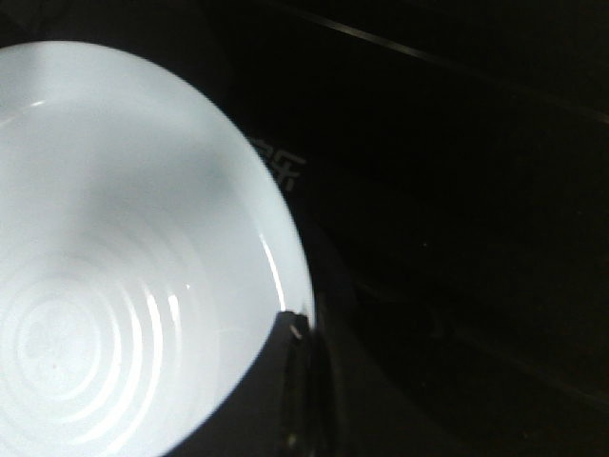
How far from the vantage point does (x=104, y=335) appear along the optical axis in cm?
12.5

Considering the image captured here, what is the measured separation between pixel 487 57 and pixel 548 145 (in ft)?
0.139

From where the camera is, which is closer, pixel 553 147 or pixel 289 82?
pixel 553 147

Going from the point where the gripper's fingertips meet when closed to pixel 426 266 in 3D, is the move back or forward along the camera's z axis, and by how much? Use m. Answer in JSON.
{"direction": "forward", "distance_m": 0.059}

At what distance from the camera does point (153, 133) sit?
122 mm

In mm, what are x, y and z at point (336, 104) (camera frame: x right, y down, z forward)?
(14, -47, 194)

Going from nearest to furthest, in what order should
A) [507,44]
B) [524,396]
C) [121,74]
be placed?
[121,74], [524,396], [507,44]

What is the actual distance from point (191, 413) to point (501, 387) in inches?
4.19

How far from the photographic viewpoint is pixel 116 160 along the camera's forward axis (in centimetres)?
12.5

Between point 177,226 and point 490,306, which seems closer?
point 177,226

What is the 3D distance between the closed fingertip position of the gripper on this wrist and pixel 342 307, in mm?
62

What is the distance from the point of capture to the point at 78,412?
0.123m

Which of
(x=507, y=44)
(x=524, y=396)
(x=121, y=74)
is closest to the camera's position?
(x=121, y=74)

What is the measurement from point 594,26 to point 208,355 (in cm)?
18.7

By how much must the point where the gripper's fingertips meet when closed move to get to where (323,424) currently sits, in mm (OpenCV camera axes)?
(1, 5, -31)

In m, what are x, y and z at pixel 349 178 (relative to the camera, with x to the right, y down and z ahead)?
(0.019, -0.016, 0.187)

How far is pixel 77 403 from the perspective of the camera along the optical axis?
123 mm

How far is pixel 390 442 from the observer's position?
0.064 metres

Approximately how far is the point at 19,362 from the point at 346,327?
0.294ft

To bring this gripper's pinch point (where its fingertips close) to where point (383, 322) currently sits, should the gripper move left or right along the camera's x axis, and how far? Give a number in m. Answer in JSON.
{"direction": "right", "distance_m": 0.027}

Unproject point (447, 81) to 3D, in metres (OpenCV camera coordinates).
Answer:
(0.058, -0.054, 0.188)

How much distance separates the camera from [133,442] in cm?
12.0

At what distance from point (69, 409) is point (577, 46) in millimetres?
212

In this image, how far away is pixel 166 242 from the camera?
126 mm

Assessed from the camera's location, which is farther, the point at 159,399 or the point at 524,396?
the point at 524,396

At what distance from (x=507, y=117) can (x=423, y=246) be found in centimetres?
6.0

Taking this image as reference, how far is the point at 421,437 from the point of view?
0.212ft
